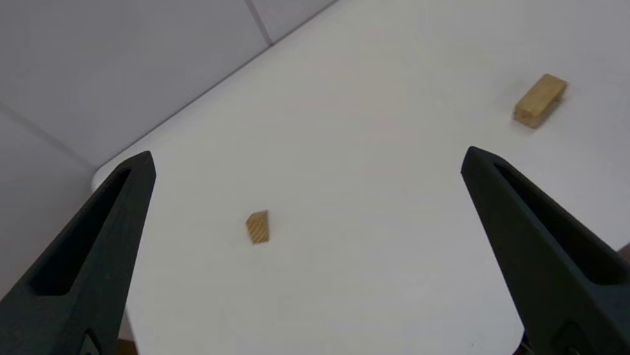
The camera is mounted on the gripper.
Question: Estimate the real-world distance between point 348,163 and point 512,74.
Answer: Around 25.3 cm.

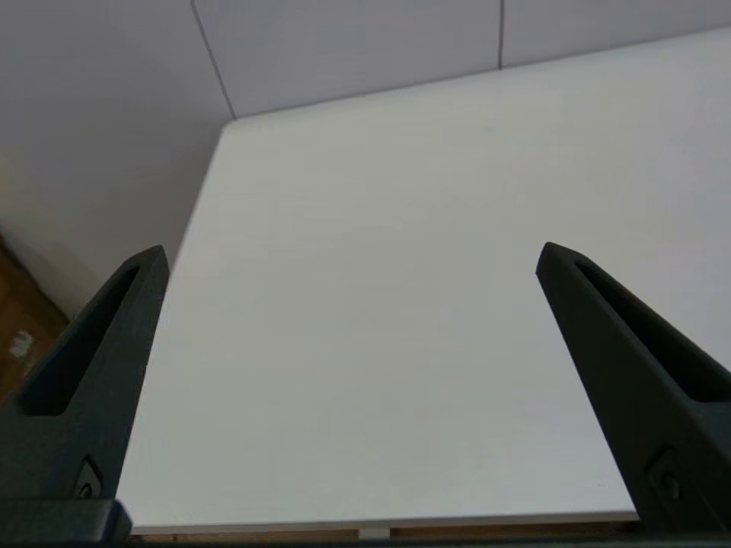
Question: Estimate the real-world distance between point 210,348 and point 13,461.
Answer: Around 38.9 cm.

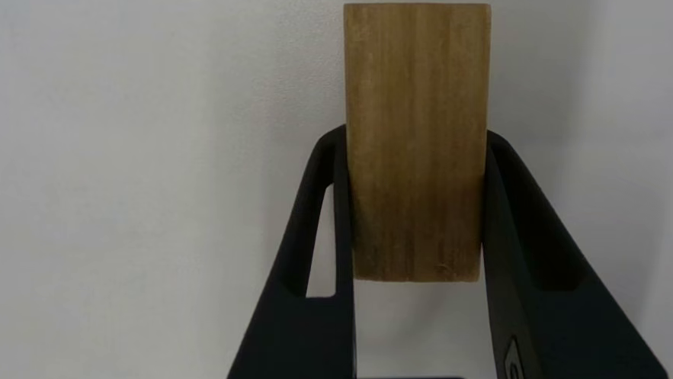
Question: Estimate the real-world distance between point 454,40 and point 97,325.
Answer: Around 12.9 cm.

